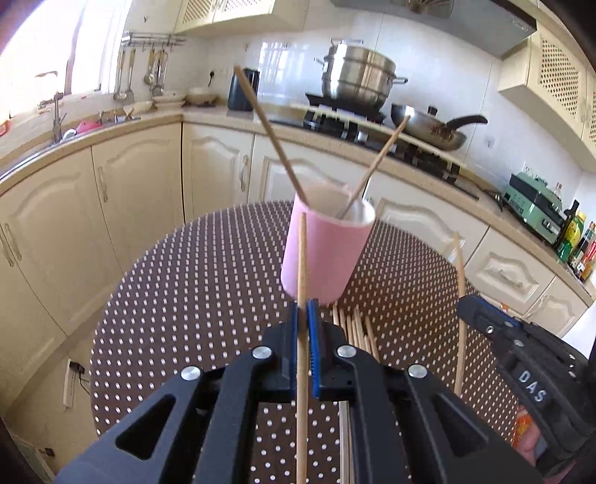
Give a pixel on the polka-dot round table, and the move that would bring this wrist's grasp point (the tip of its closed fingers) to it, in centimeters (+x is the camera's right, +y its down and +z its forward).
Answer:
(179, 298), offset (-13.0, 1.8, 9.0)

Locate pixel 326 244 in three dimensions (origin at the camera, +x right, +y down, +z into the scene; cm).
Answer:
(2.3, -0.5, 20.3)

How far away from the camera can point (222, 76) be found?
3.824 ft

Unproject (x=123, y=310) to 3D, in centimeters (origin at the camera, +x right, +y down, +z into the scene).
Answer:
(-18.7, 6.5, 18.4)

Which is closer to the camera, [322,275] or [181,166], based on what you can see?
[322,275]

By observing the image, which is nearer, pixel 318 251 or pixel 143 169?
pixel 318 251

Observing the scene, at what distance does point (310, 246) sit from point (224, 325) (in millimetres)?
115

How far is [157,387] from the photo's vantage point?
0.460ft

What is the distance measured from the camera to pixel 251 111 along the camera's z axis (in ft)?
3.109

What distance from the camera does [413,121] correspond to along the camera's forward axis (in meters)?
0.617

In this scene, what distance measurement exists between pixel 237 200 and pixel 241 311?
2.416ft

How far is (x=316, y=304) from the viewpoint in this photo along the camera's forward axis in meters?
0.115

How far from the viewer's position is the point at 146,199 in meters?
0.810

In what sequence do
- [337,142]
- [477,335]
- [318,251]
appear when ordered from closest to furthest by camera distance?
[318,251], [477,335], [337,142]

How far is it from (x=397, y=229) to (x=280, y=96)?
3.783ft

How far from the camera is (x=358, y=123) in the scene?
674 mm

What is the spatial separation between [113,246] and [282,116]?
919 mm

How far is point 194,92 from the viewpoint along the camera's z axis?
1.067 meters
